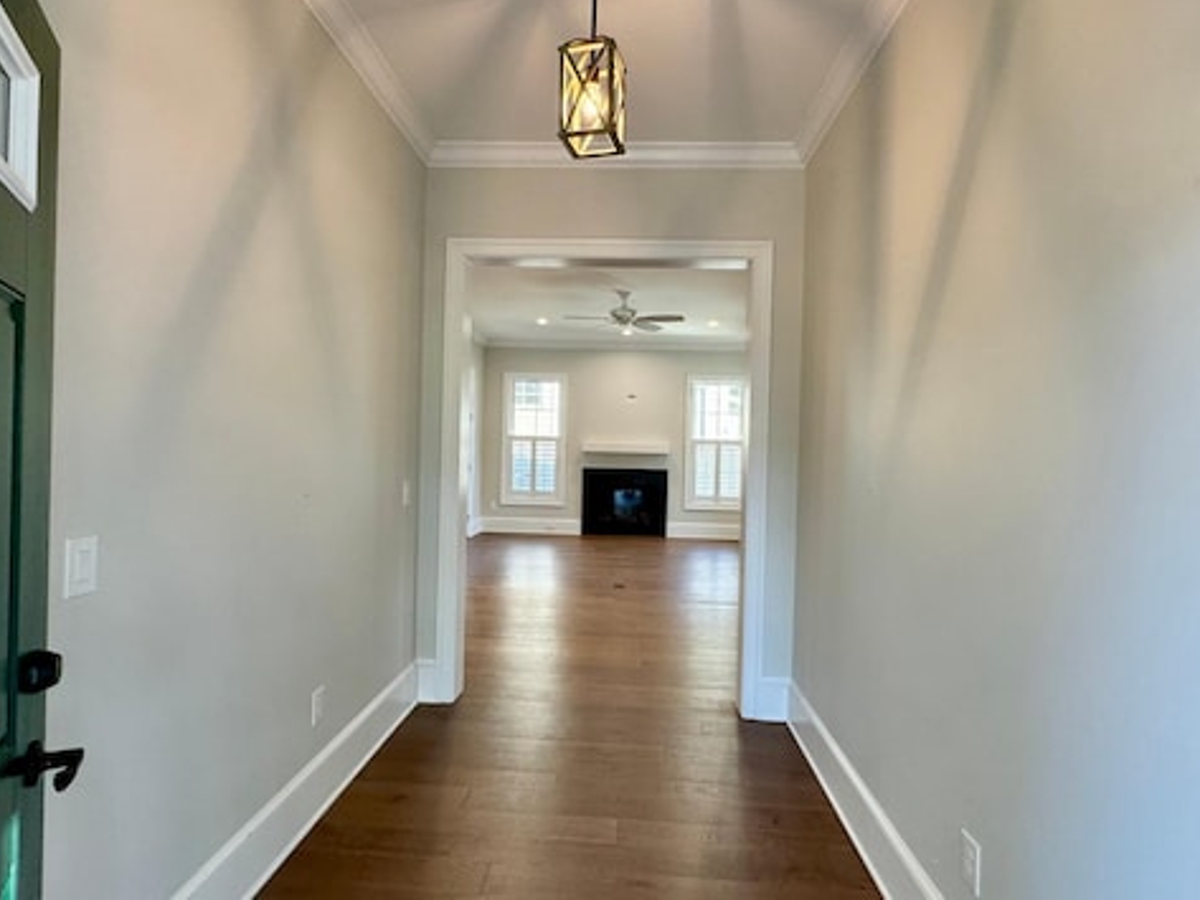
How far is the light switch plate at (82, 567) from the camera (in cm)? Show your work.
Endpoints: (81, 536), (79, 596)
True size ≈ 11.8 cm
Apparent size = √((81 - 79)² + (596 - 536)²) = 60 px
Focal length ≈ 730 px
Distance = focal length · true size / apparent size = 730 · 11.8 / 60 = 143.6 cm
